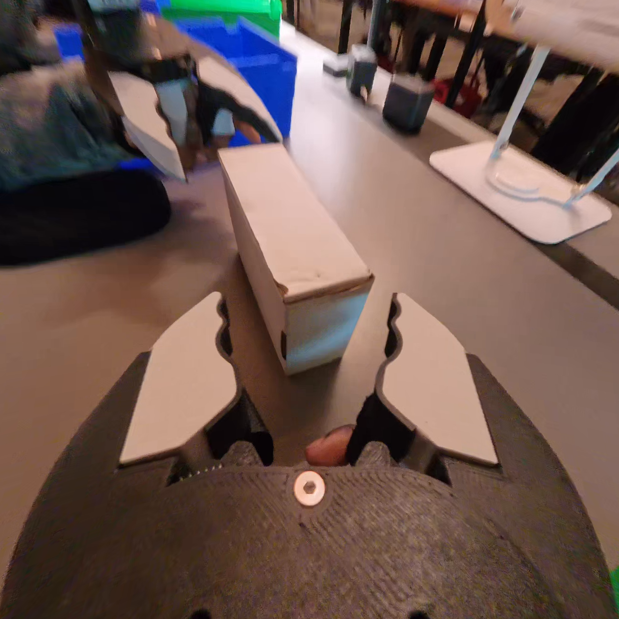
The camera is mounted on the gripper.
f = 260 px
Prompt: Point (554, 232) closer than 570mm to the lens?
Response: yes

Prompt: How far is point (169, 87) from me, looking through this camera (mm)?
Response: 225mm

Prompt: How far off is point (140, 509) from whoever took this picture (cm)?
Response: 4.7cm

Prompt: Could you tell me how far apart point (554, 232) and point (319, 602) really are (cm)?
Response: 45.0cm

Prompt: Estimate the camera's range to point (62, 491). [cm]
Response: 5.2cm

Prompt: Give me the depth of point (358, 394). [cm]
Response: 21.0cm

